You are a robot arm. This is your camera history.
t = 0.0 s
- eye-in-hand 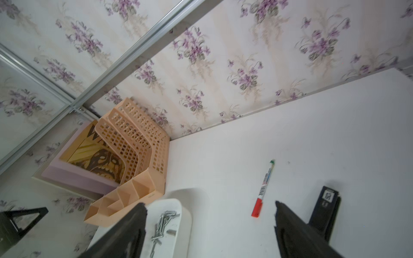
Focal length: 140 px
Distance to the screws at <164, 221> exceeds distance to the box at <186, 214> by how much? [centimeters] 6.3 centimeters, approximately.
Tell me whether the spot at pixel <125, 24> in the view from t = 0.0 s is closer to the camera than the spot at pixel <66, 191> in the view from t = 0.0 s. yes
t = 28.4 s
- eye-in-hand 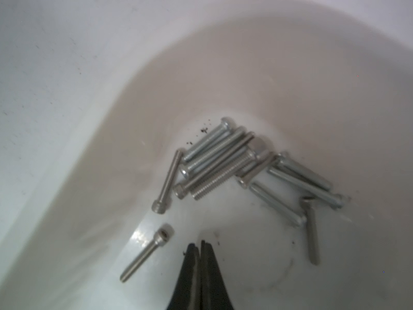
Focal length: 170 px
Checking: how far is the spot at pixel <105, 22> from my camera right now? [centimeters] 11.2 centimeters or so.
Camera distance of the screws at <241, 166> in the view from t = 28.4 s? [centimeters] Roughly 10.2 centimeters.
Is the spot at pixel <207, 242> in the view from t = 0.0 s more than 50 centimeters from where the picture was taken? no
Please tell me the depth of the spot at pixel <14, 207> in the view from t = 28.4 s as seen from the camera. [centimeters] I'd estimate 10.2 centimeters.
